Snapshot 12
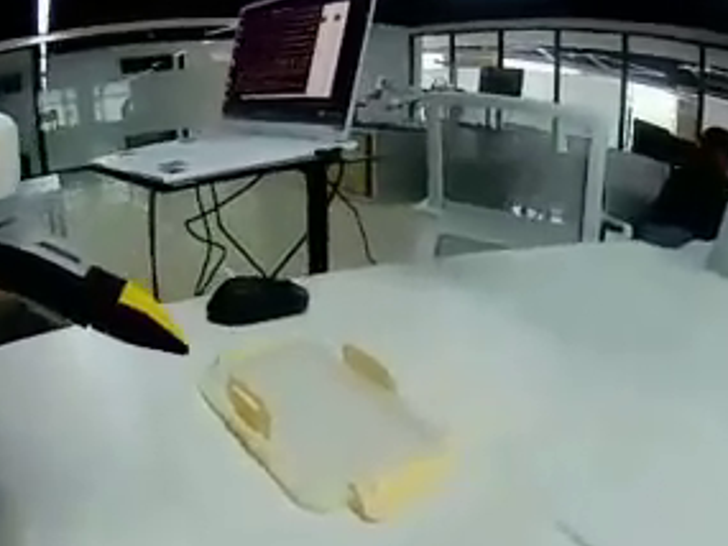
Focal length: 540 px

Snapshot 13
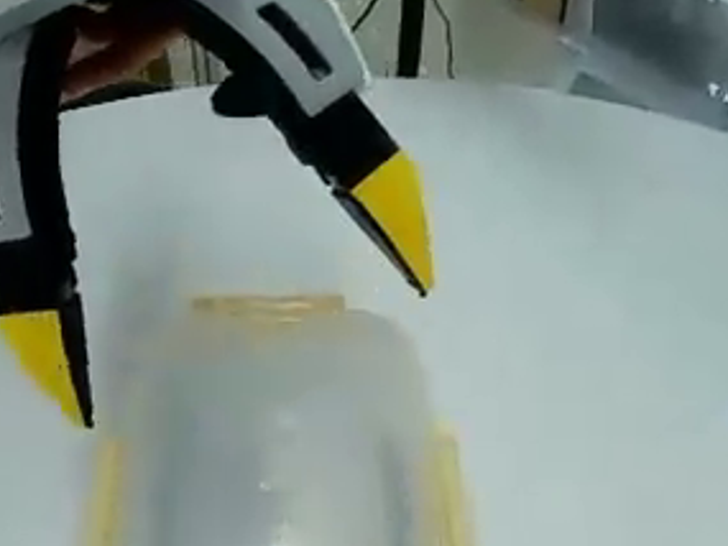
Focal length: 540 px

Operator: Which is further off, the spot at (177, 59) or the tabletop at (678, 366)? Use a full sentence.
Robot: Comparing the tabletop at (678, 366) and the spot at (177, 59), the more distant object is the spot at (177, 59).
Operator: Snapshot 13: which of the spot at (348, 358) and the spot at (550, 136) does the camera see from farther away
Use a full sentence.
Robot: Between the spot at (348, 358) and the spot at (550, 136), the greater distance from the camera belongs to the spot at (550, 136).
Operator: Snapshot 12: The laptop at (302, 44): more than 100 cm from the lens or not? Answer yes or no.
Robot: No
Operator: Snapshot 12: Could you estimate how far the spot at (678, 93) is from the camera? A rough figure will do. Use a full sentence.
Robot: From the look of it, the spot at (678, 93) is 380 cm from the camera.
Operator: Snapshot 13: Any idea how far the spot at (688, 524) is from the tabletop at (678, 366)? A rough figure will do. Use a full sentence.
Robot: The distance separating the spot at (688, 524) and the tabletop at (678, 366) is roughly 11 cm.
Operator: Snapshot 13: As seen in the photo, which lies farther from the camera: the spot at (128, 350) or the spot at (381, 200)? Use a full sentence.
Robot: Depth comparison of the spot at (128, 350) and the spot at (381, 200): the farther is the spot at (128, 350).
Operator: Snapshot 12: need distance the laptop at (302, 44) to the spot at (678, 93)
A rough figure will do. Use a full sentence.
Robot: Taking depth into account, the laptop at (302, 44) and the spot at (678, 93) are 430 cm apart.
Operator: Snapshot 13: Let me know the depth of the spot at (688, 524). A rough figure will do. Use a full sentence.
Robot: Measured from the camera, the spot at (688, 524) is 23 cm away.
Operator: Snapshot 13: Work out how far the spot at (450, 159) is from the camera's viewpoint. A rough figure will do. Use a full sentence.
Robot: The spot at (450, 159) appears at a camera distance of 46 cm.
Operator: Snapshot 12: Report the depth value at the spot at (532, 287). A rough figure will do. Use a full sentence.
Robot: The estimated depth of the spot at (532, 287) from the camera is 66 cm.
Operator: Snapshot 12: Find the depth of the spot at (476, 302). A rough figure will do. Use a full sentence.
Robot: The range from the camera to the spot at (476, 302) is 59 cm.
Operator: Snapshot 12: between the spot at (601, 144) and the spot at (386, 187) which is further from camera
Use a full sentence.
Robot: Of the spot at (601, 144) and the spot at (386, 187), the one with the larger depth is the spot at (386, 187).
